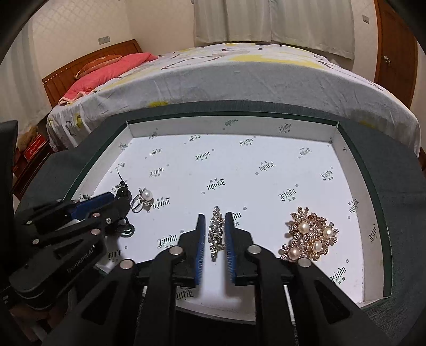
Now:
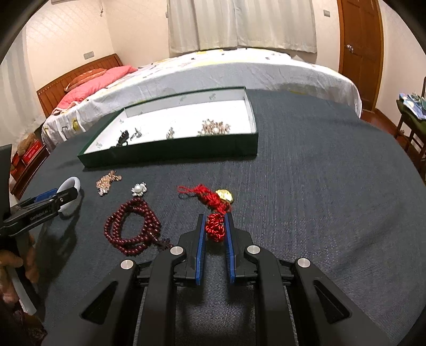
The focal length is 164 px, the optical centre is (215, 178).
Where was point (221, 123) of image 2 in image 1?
[321, 220]
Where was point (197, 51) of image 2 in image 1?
[225, 42]
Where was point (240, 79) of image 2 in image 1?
[305, 92]
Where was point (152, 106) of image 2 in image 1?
[174, 126]
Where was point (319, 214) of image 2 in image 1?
out of view
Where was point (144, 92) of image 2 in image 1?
[162, 90]
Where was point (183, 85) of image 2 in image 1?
[220, 87]
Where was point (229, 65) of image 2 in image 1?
[292, 68]
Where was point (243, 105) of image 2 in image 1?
[335, 158]
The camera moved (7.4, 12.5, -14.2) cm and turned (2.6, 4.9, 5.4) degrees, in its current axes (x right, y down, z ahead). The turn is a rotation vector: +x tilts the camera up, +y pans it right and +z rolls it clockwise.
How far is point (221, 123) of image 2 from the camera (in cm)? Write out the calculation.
Match in image 1: (321, 220)
Lens distortion: too large to triangulate
Estimated depth ≈ 26.2 cm
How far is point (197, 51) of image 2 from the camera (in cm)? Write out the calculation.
Match in image 1: (225, 42)
Lens distortion: too large to triangulate
Estimated depth ≈ 143.1 cm
